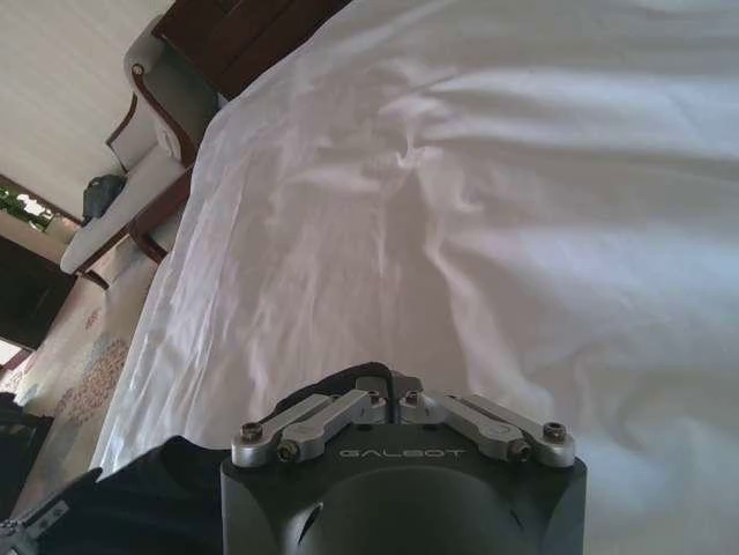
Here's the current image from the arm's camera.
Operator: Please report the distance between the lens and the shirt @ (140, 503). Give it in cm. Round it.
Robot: 35 cm.
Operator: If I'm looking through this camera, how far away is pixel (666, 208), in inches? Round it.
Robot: 13 in.
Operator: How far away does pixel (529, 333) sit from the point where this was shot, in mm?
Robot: 359 mm.
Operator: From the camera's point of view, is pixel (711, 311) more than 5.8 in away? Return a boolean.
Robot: True
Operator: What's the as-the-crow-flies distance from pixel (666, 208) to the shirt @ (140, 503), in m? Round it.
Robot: 0.46 m.
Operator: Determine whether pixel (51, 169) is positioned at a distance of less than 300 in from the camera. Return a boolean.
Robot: True
